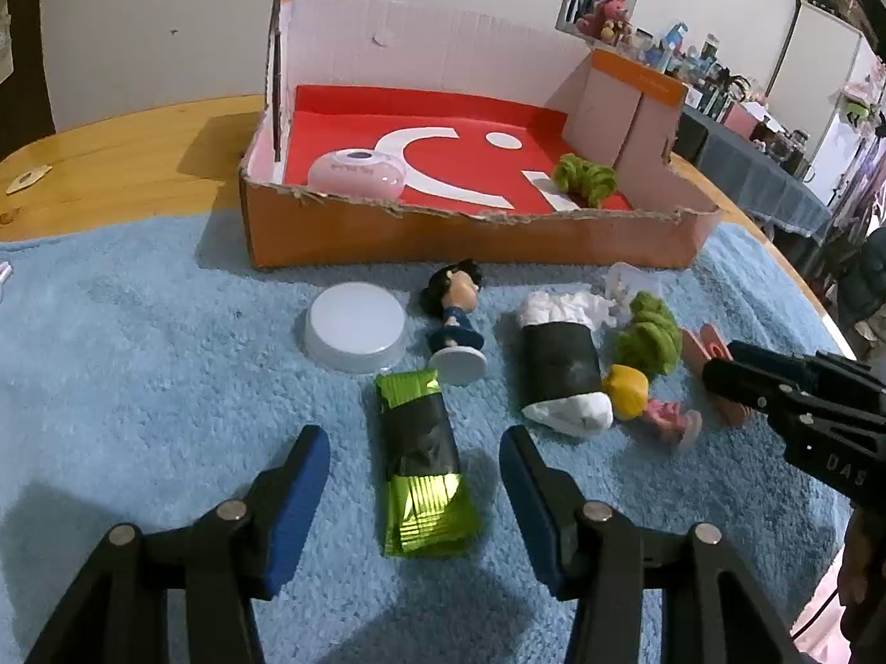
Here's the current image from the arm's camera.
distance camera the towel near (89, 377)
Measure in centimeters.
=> Depth: 11.9 cm.
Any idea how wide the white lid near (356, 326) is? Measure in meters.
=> It's about 0.037 m across.
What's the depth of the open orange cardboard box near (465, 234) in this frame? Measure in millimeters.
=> That's 162 mm.
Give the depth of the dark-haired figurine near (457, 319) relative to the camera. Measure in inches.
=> 5.8 in.
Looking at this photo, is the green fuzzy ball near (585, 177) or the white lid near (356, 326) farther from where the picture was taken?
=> the green fuzzy ball
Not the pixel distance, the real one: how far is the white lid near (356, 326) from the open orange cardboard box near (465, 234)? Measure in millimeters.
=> About 60 mm apart.
